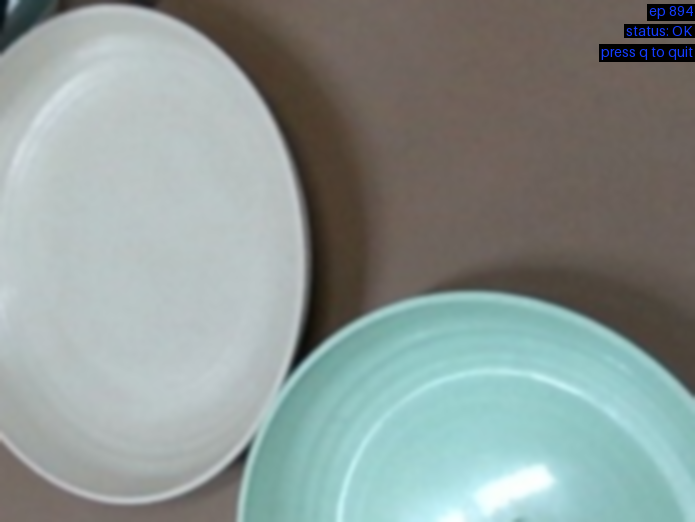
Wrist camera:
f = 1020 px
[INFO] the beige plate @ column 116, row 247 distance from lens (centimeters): 44
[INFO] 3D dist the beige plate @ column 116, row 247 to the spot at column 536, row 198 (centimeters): 19
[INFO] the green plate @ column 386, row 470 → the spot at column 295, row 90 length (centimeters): 15
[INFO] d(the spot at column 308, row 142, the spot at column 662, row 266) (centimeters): 14
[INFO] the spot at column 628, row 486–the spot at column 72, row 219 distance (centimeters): 26
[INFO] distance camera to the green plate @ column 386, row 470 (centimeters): 37
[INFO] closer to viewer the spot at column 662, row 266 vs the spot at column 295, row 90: spot at column 662, row 266
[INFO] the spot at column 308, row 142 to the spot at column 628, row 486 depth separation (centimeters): 7
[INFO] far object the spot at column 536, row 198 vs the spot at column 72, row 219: spot at column 72, row 219
